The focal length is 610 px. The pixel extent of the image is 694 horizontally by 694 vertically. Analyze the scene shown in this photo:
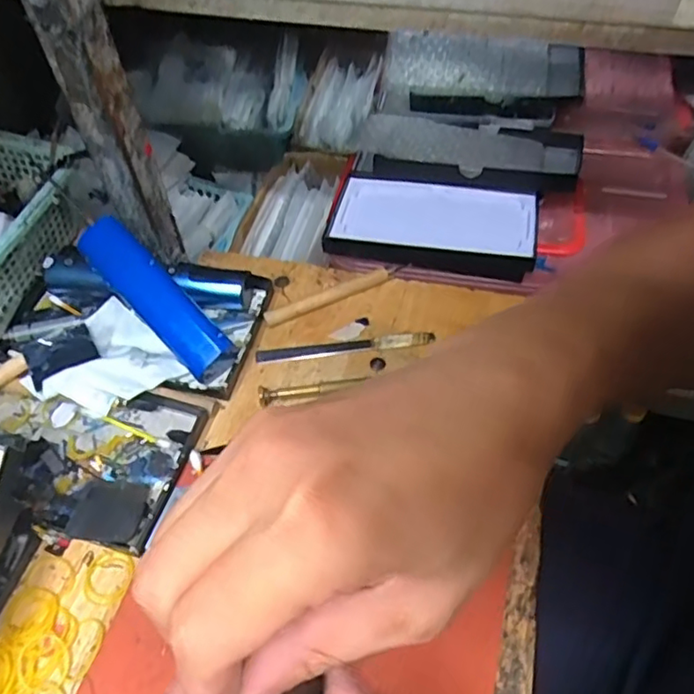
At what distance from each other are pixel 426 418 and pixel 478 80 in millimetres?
517

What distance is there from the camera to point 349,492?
0.500 feet

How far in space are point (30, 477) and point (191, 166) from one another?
0.424 meters

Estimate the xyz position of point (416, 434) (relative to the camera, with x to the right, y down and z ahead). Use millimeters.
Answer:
(20, 25, 172)

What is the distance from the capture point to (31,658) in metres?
0.323

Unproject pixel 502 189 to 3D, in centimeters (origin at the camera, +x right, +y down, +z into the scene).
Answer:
(13.4, -13.6, 52.5)

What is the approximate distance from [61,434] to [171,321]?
4.08 inches

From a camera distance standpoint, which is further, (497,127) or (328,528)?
(497,127)

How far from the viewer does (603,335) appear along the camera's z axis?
22.1cm

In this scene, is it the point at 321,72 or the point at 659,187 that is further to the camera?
the point at 321,72

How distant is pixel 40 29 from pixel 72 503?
27.1 cm

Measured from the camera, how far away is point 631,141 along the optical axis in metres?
0.581

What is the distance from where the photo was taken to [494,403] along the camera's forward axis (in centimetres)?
18.8

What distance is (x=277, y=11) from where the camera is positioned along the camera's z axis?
33.4cm

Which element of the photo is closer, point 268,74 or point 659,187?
point 659,187

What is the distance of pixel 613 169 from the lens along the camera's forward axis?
1.890ft

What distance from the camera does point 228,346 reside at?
16.03 inches

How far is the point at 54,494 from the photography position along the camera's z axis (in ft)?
1.201

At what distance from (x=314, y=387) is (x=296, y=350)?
0.039m

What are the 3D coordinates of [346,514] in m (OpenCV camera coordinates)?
(0.000, 0.041, 0.149)

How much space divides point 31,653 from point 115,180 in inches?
11.37

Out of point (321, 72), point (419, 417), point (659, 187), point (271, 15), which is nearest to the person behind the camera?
point (419, 417)

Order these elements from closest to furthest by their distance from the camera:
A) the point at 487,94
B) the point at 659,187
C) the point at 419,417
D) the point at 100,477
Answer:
the point at 419,417, the point at 100,477, the point at 659,187, the point at 487,94
